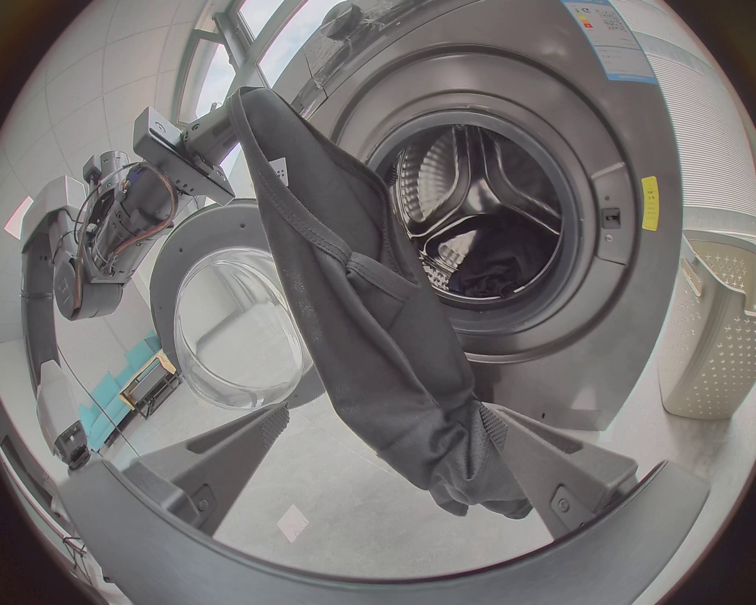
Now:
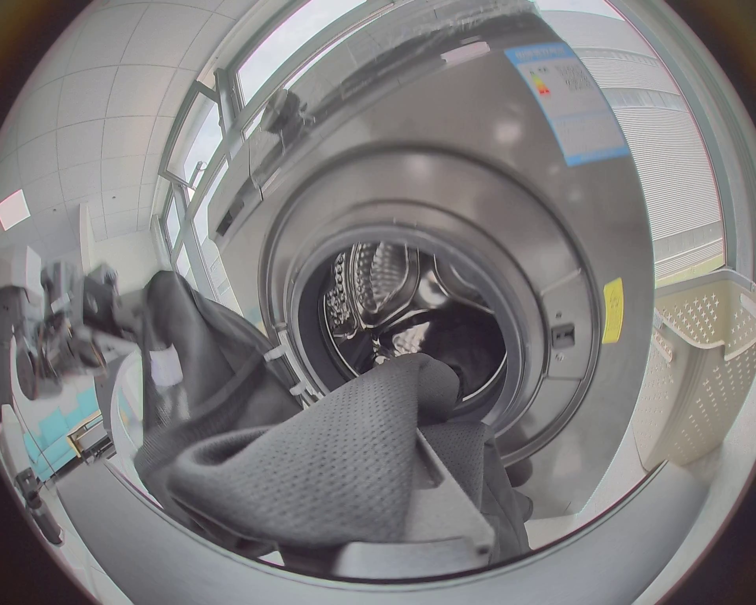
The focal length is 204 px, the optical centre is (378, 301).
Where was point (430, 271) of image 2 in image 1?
[480, 177]
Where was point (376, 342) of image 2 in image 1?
[422, 251]
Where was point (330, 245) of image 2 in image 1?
[403, 131]
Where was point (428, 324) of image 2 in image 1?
[475, 231]
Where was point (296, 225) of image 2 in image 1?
[365, 118]
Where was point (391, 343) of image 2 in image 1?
[436, 252]
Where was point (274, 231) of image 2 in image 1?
[340, 127]
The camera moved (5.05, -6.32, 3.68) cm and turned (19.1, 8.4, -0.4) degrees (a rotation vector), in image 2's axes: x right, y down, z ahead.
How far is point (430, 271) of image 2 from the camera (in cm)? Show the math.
In image 1: (480, 177)
Lens distortion: too large to triangulate
Depth by eye ≈ 46.0 cm
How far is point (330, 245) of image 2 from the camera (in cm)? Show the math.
In image 1: (403, 131)
Lens distortion: too large to triangulate
Depth by eye ≈ 21.6 cm
